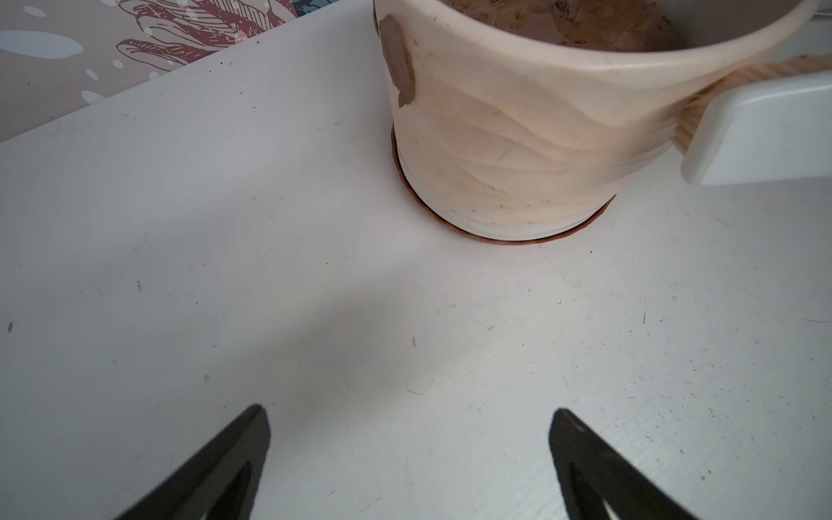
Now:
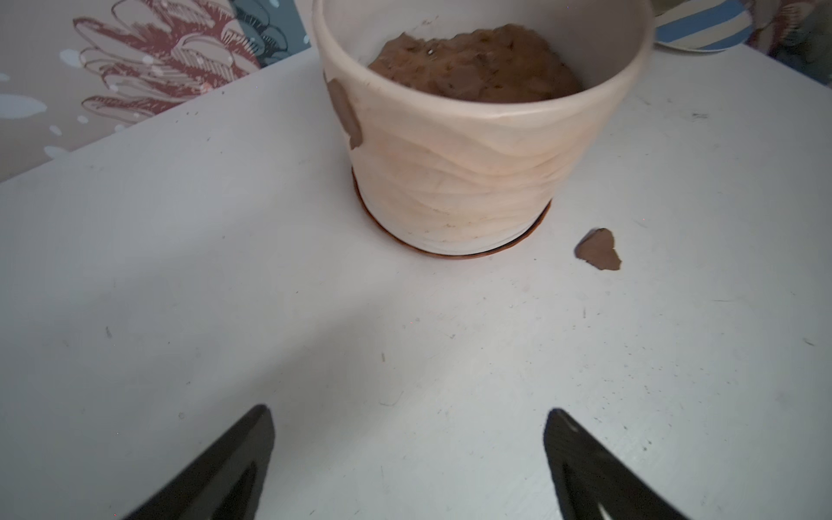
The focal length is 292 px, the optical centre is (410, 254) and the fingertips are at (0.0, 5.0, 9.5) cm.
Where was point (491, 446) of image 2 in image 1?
[526, 451]
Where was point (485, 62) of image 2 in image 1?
[564, 11]
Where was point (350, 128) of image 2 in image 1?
[401, 80]
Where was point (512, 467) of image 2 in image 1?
[547, 476]
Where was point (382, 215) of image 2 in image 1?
[424, 188]
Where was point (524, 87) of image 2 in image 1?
[611, 44]
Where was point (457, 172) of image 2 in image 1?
[529, 142]
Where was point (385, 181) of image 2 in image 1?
[435, 148]
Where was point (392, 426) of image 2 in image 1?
[419, 415]
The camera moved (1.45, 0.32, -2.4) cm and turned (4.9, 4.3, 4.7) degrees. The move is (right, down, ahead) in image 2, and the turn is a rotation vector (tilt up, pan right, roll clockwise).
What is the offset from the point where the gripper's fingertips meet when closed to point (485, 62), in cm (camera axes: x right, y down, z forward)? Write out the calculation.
Same point in image 1: (564, 11)
Lens distortion: small, but non-square pixels can throw off triangulation
Depth by eye ≈ 24.4 cm
Right of the camera ≈ 6.2 cm
Down from the camera ≈ -15.0 cm
From the fingertips = (right, down, depth) - fingertips = (6.2, -15.0, 24.4) - (0.0, 5.0, 9.5) = (6.2, -20.0, 14.9) cm
Between the fingers? no
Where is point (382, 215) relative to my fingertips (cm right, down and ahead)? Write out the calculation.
Same point in image 1: (424, 188)
Lens distortion: small
With the camera's turn undone = (424, 188) rotated by (-4.9, -4.3, -4.7) degrees = (398, 214)
Parallax in x = 398 - 382 = 16 px
Pixels from centre = 398 - 410 = -12 px
Depth = (focal length * move right - pixels from centre * move ahead) / parallax = (292 * 1.45 - (-12) * (-2.4)) / 16 = (423.4 - 28.8) / 16 = 394.6 / 16 = 24.7 cm
Right of the camera ≈ -2.3 cm
Down from the camera ≈ -3.0 cm
From the fingertips = (right, down, depth) - fingertips = (-2.3, -3.0, 24.7) - (0.0, 5.0, 9.5) = (-2.3, -8.0, 15.2) cm
Between the fingers? no
